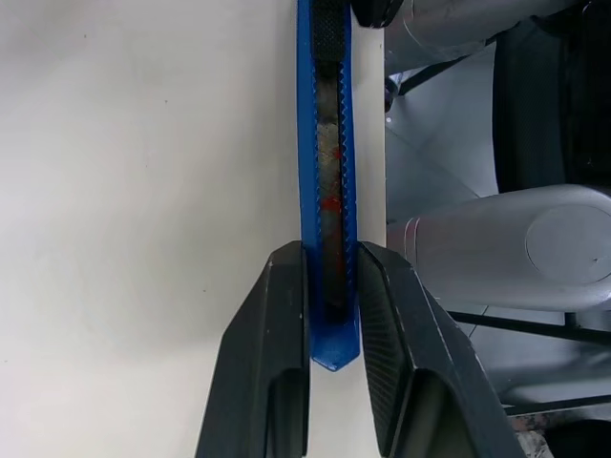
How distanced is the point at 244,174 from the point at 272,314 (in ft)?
0.188

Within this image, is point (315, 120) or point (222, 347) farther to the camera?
point (315, 120)

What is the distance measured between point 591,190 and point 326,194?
0.810ft

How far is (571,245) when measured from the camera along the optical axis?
253mm

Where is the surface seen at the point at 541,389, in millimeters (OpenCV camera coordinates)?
(530, 357, 828)

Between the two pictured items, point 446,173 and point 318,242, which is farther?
point 446,173

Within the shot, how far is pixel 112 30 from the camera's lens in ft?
0.384

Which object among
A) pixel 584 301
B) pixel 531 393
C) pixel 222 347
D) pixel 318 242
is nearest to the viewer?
pixel 222 347

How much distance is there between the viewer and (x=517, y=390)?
82.5 centimetres

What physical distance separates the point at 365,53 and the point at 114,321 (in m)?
0.112

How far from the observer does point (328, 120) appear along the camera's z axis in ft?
0.330

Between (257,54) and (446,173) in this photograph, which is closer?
(257,54)

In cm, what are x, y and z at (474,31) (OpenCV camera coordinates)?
(17.5, -20.5, 38.3)

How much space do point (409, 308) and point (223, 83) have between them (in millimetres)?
89

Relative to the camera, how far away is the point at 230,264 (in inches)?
4.34

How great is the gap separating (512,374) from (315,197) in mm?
923

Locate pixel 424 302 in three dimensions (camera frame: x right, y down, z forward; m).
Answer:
(0.022, 0.013, 0.069)

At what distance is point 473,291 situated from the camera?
1.073 feet

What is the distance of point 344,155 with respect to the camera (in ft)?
0.325

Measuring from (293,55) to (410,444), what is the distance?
0.357ft

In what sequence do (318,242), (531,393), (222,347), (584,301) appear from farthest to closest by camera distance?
(531,393), (584,301), (318,242), (222,347)

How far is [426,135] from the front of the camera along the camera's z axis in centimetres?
83.0

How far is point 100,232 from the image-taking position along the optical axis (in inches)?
4.34
